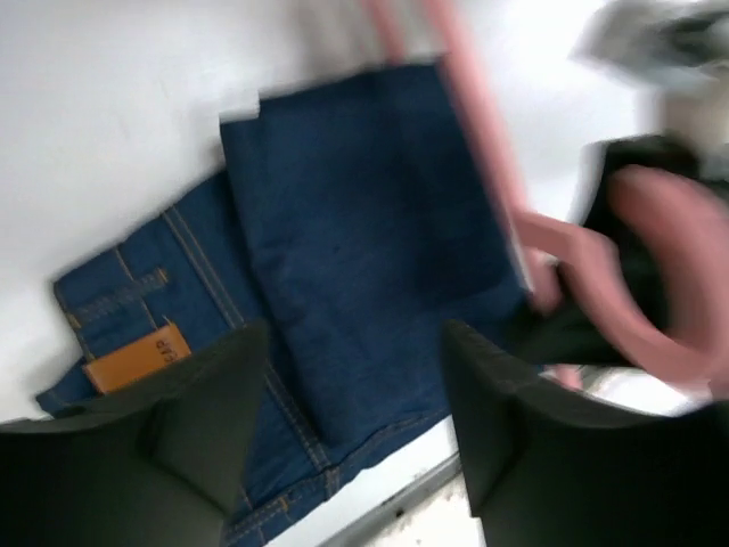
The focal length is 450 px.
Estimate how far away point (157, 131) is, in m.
0.26
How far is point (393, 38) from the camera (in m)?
0.30
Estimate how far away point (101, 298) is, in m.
0.26
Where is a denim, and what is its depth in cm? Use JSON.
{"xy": [345, 228], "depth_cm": 30.0}
